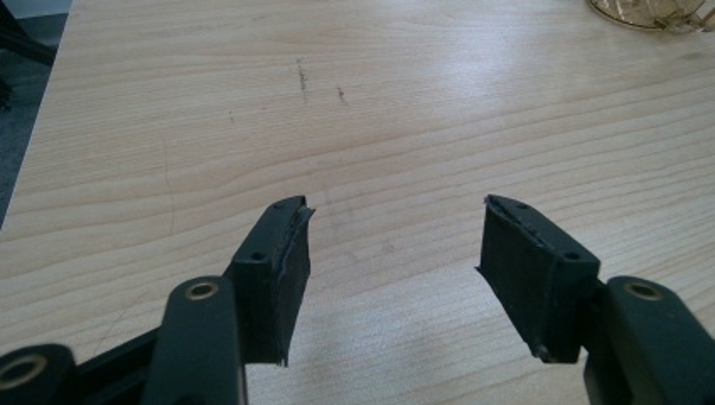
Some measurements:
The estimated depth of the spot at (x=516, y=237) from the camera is 85 millimetres.
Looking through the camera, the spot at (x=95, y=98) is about 212 millimetres away.
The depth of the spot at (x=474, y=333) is 141 millimetres.
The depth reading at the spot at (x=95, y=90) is 216 millimetres.
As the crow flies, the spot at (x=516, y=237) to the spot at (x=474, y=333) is 70 millimetres.
